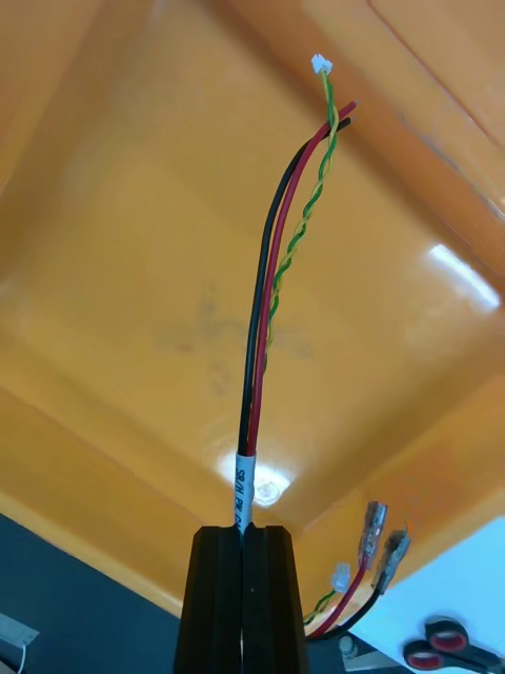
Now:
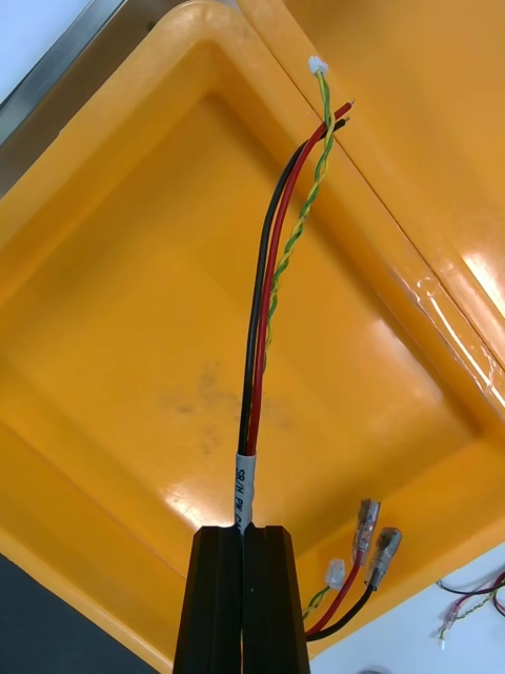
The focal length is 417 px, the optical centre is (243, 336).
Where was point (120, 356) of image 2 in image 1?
[103, 295]
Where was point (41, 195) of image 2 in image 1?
out of view
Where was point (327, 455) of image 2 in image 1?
[357, 382]
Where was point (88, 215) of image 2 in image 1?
[33, 130]
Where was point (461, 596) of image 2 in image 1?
out of view
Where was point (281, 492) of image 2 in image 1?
[309, 430]
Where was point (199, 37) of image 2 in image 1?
out of view
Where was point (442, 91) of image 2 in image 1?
out of view
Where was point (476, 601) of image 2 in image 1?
out of view
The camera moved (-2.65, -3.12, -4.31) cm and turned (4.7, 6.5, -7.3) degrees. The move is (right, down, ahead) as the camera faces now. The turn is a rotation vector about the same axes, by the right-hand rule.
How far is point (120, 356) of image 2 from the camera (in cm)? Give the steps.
Match in image 1: (103, 295)
Lens distortion: small
Without the rotation = (103, 295) rotated by (-4.7, -6.5, 7.3) degrees = (54, 307)
Disparity in x = 54 − 120 = -66 px
Pixels from centre = 54 − 243 = -189 px
Depth = (focal length × move right − pixels from centre × move ahead) / disparity = (417 × (-2.65) − (-189) × (-4.31)) / (-66) = (-1105.05 − 814.59) / (-66) = -1919.64 / (-66) = 29.1 cm
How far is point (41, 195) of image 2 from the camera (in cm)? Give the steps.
Match in image 1: out of view, so can't triangulate
Estimated depth ≈ 19.3 cm
